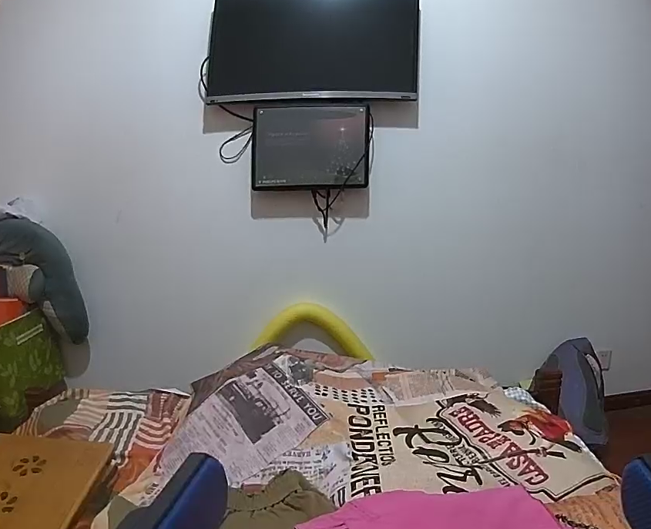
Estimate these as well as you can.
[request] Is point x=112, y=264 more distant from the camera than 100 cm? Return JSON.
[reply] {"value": true}
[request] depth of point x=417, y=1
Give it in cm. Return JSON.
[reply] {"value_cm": 150.4}
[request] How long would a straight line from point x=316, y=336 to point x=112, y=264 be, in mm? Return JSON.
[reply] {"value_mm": 835}
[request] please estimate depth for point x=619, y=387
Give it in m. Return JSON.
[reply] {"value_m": 1.800}
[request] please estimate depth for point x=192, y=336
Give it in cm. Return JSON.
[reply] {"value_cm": 173.0}
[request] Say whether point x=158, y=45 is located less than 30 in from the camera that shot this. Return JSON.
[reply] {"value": false}
